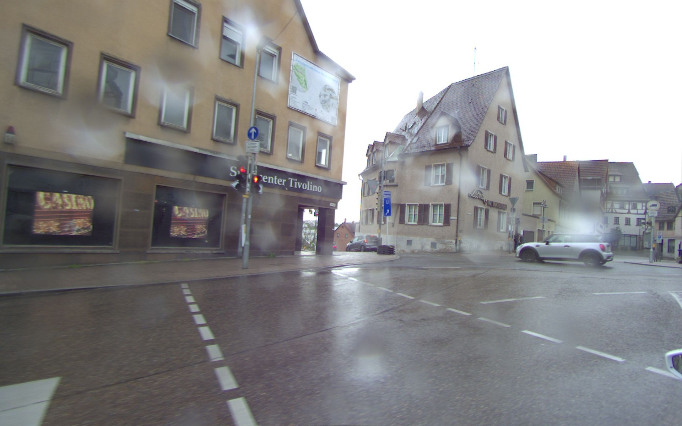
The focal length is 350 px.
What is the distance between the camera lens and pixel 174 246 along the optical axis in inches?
481

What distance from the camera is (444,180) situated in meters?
28.2

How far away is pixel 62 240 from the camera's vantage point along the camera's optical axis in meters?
9.99

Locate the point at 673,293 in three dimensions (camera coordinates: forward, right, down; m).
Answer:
(7.46, 7.03, 1.59)

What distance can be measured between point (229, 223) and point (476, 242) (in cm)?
2141

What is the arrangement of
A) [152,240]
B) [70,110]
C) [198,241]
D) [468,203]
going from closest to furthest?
[70,110] < [152,240] < [198,241] < [468,203]

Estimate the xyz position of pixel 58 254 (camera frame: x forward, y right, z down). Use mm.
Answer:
(9812, -8006, 1057)

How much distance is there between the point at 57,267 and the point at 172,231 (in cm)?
329

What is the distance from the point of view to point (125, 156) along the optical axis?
35.6 ft

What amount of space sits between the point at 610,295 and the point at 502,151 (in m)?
26.7

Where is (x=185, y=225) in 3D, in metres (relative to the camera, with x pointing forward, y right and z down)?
(12.56, -5.66, 0.35)

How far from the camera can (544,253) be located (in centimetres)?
1643

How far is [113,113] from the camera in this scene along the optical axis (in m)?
10.6

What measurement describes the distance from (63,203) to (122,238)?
1786 millimetres

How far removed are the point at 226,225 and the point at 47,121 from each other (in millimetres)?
6027

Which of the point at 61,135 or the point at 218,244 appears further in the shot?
the point at 218,244

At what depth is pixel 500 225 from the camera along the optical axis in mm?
31893

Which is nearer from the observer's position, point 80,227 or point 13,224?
point 13,224

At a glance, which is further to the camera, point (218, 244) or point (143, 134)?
point (218, 244)

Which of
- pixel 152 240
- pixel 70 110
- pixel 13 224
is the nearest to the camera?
pixel 13 224

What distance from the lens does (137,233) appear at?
1129cm

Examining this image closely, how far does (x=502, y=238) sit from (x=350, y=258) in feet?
76.5

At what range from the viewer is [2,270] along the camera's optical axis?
878cm
